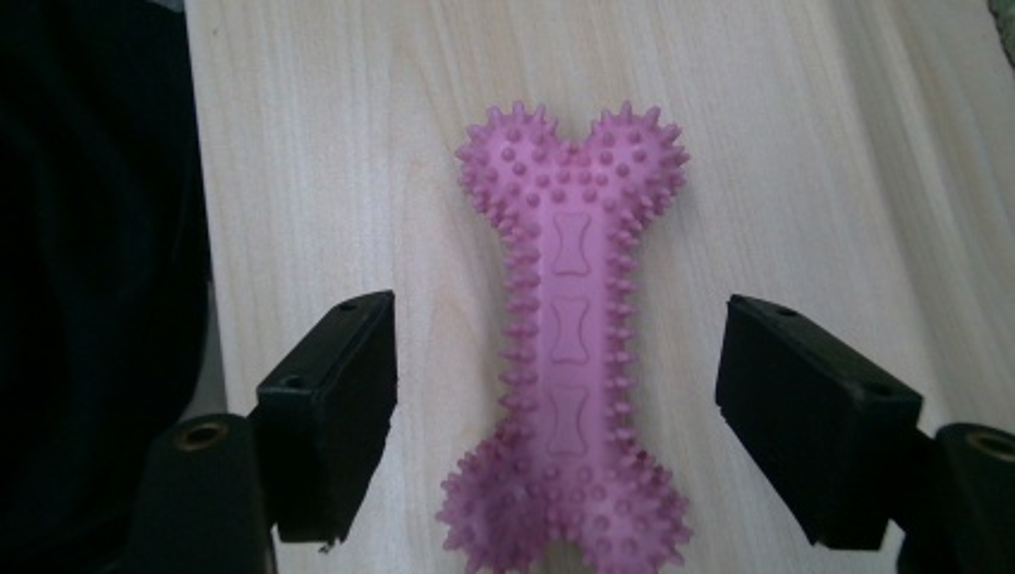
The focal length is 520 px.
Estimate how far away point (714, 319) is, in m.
0.15
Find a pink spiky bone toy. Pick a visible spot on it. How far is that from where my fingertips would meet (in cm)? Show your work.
Where the fingertips would meet: at (547, 326), depth: about 11.2 cm
Pink spiky bone toy: at (558, 479), depth: about 11.7 cm
Ahead = object depth - fingertip depth = 11.7 - 11.2 = 0.5 cm
Right of the fingertips: about 0.3 cm
Down from the fingertips: about 3.5 cm
Distance = sqrt(ahead^2 + right^2 + down^2) = sqrt(0.5^2 + 0.3^2 + 3.5^2) = 3.5 cm
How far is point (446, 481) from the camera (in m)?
0.12
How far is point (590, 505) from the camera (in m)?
0.12
